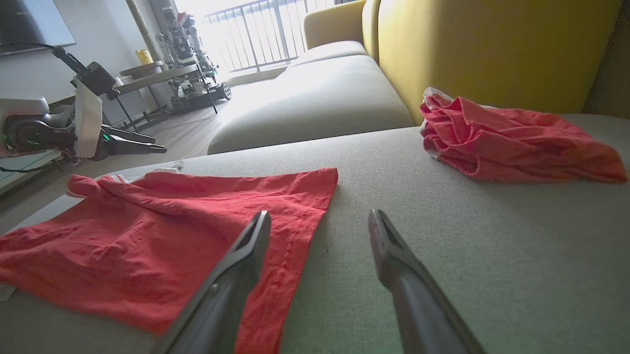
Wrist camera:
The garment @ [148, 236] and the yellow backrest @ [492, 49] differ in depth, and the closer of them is the garment.
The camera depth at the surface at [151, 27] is 2.98m.
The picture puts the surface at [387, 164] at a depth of 0.30m.
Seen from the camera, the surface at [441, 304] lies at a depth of 0.06m.
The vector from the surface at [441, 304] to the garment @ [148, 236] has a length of 0.27m.
